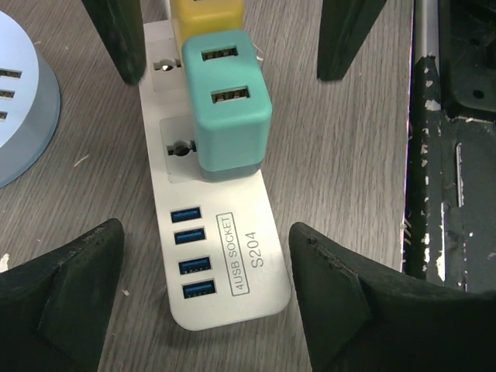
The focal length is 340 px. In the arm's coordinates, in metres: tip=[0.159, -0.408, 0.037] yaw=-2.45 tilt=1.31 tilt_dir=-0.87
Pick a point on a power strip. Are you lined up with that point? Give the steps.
Power strip: at (229, 286)
Going straight down, the gripper lands at: (205, 228)
Offset right in the image ≈ 0.010 m
Offset up in the image ≈ -0.027 m
Image right, in the arm's axes = (cos(yaw), sin(yaw)) = (cos(-2.45), sin(-2.45)) = (-0.770, -0.638)
Image up, in the arm's axes = (-sin(yaw), cos(yaw)) = (0.638, -0.770)
Move = offset right · image right + offset up · image up = 0.010 · (-0.770, -0.638) + (-0.027) · (0.638, -0.770) = (-0.025, 0.014) m
New position = tip + move = (0.159, -0.408) + (-0.025, 0.014) = (0.134, -0.394) m
Length of the move = √((-0.025)² + 0.014²) = 0.029 m
Lined up (within 0.02 m)? 0.029 ≥ 0.02, so no
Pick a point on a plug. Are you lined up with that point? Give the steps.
Plug: at (231, 101)
Going straight down, the gripper lands at: (205, 228)
Offset right in the image ≈ 0.010 m
Offset up in the image ≈ 0.025 m
Image right, in the arm's axes = (cos(yaw), sin(yaw)) = (cos(-2.45), sin(-2.45)) = (-0.770, -0.638)
Image up, in the arm's axes = (-sin(yaw), cos(yaw)) = (0.638, -0.770)
Move = offset right · image right + offset up · image up = 0.010 · (-0.770, -0.638) + 0.025 · (0.638, -0.770) = (0.008, -0.026) m
New position = tip + move = (0.159, -0.408) + (0.008, -0.026) = (0.167, -0.434) m
Length of the move = √(0.008² + (-0.026)²) = 0.027 m
Lined up (within 0.02 m)? 0.027 ≥ 0.02, so no
